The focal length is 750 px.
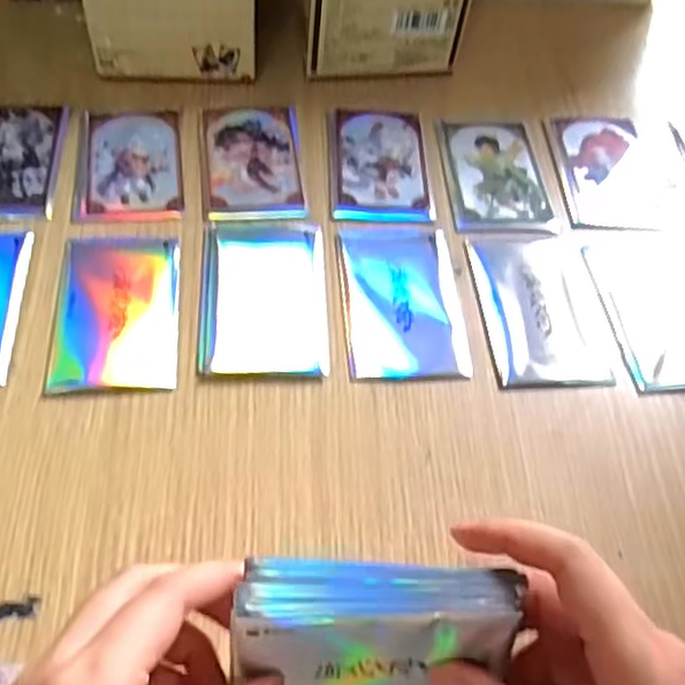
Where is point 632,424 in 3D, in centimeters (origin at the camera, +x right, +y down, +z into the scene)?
(13.9, 3.9, 36.8)

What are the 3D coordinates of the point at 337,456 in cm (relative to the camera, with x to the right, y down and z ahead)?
(-0.2, 5.2, 34.5)

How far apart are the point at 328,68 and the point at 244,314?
7.97 inches

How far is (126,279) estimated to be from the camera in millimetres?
388

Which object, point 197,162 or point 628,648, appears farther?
point 197,162

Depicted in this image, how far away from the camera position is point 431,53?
494mm

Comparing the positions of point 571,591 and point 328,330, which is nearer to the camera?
point 571,591

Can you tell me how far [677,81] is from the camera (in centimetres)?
54.1

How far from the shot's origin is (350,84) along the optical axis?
495 millimetres

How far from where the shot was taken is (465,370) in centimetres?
37.8

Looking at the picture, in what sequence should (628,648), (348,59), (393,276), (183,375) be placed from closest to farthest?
(628,648), (183,375), (393,276), (348,59)

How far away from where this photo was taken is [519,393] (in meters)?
0.37

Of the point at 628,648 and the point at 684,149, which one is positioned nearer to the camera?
the point at 628,648

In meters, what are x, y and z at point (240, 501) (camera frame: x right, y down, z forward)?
(-0.045, 0.069, 0.330)

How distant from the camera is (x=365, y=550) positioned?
0.32 meters

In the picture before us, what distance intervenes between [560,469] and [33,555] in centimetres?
23.2

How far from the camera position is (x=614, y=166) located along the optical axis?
469 millimetres

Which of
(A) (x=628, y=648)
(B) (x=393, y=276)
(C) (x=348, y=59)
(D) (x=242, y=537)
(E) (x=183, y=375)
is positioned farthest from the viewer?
(C) (x=348, y=59)

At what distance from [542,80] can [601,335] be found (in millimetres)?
213

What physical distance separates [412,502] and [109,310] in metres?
0.18

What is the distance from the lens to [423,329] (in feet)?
1.27

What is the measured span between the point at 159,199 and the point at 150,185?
0.46 inches

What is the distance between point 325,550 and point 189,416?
0.09 meters
